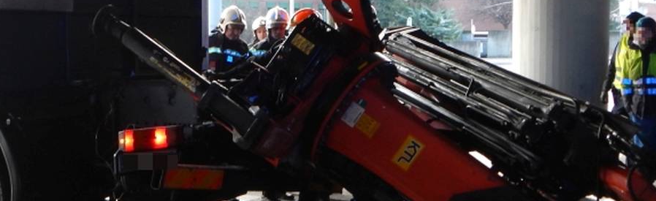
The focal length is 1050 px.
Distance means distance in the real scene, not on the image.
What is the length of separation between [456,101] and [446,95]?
0.37 ft

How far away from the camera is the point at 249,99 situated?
617cm

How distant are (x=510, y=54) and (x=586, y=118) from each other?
129 feet

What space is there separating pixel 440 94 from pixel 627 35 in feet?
14.6

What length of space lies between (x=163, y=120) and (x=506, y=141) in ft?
9.78

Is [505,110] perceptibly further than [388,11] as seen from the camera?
No

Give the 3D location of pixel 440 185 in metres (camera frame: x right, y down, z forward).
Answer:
(0.62, 0.46, 5.75)

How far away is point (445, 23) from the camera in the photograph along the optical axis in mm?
37667

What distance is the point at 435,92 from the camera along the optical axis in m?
6.46

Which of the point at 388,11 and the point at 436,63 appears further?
the point at 388,11

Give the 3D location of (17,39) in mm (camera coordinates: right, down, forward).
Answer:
(-2136, -423, 7273)

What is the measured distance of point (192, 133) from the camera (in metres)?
6.79

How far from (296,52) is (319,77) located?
195 mm

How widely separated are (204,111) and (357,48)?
0.99 m

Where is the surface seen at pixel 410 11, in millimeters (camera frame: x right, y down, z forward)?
(2799, -3008, 35547)

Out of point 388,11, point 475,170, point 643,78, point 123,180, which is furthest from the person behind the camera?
point 388,11

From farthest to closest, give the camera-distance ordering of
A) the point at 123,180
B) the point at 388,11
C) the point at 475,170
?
the point at 388,11
the point at 123,180
the point at 475,170

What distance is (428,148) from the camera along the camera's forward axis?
5762 millimetres

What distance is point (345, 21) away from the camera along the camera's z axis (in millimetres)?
6127

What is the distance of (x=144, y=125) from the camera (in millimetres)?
7443

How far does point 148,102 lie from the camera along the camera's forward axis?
7.77 meters

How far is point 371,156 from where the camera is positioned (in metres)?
5.91

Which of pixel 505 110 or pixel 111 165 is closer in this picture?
pixel 505 110
